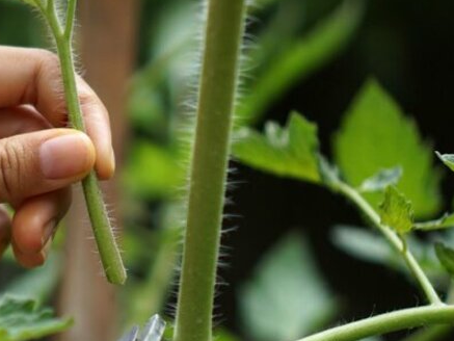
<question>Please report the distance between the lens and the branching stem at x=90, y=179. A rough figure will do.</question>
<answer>62 centimetres</answer>
